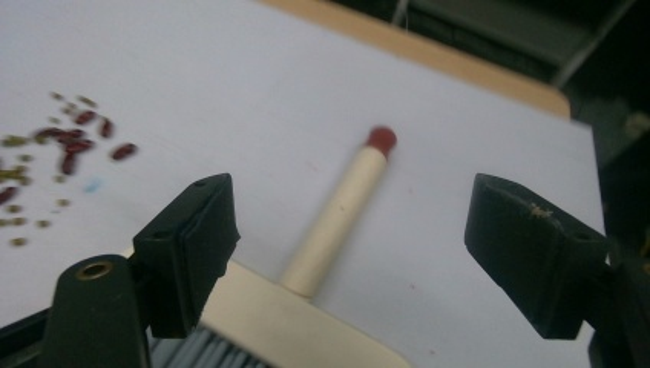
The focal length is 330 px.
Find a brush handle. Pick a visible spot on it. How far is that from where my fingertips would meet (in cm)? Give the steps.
Where the fingertips would meet: at (350, 203), depth ≈ 11.2 cm
Brush handle: at (307, 269), depth ≈ 19.2 cm
Ahead = object depth - fingertip depth = 19.2 - 11.2 = 8.0 cm
Right of the fingertips ≈ -1.9 cm
Down from the fingertips ≈ 4.3 cm
Total distance = sqrt(ahead^2 + right^2 + down^2) = sqrt(8.0^2 + (-1.9)^2 + 4.3^2) = 9.3 cm
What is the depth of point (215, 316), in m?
0.169
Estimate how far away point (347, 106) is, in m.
0.288
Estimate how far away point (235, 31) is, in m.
0.328
